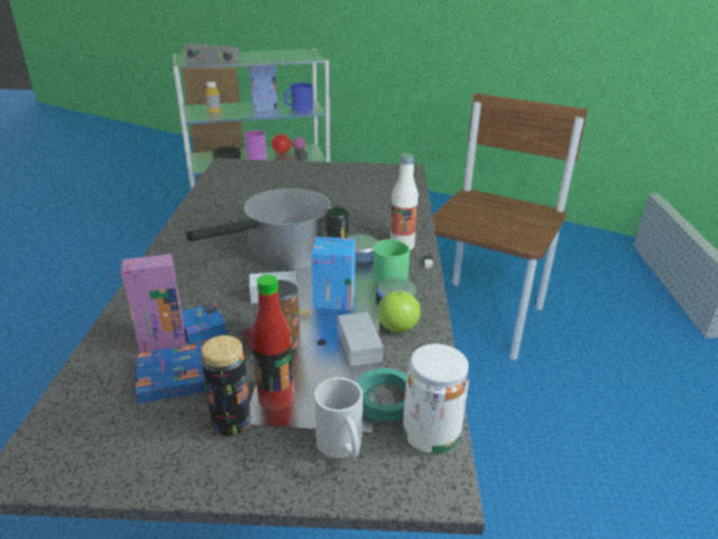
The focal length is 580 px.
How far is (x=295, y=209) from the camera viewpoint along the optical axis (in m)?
1.446

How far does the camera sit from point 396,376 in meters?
0.976

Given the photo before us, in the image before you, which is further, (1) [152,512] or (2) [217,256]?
(2) [217,256]

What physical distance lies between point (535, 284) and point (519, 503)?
1.214m

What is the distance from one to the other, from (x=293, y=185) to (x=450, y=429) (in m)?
1.074

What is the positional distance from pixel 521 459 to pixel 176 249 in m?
1.188

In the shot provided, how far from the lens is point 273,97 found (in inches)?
86.81

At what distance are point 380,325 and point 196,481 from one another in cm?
46.5

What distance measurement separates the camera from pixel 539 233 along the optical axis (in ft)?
6.760

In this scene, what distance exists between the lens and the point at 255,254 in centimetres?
133.0

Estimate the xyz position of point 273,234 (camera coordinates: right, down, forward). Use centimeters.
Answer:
(-18.9, -7.8, 126.7)

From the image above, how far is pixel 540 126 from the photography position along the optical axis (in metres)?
2.126

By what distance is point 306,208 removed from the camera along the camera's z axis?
1.438 meters

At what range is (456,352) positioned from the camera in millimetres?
844

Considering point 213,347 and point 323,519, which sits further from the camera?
point 213,347

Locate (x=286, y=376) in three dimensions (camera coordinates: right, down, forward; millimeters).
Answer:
(-114, 169, 909)

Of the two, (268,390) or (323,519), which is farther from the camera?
(268,390)
